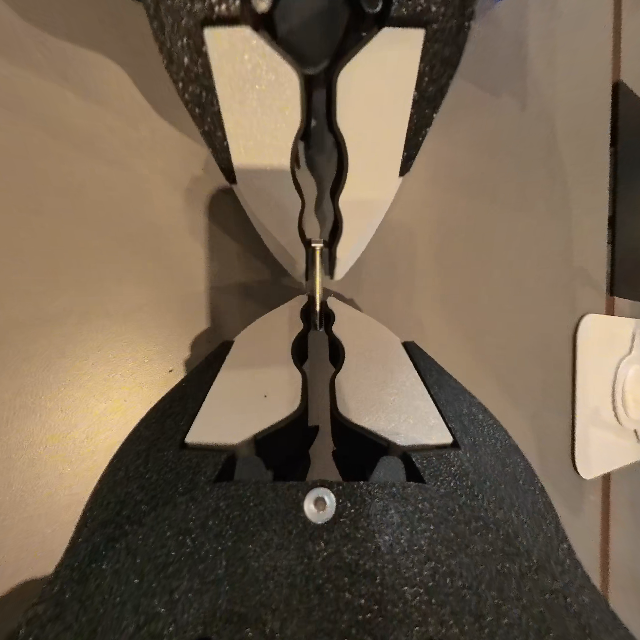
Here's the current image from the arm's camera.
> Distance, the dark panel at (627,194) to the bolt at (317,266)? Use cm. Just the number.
43.6
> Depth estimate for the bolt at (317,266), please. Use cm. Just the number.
12.9
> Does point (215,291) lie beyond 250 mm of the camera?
no
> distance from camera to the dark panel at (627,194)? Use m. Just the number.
0.322
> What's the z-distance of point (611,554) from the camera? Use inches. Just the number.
11.8
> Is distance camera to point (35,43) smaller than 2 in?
no
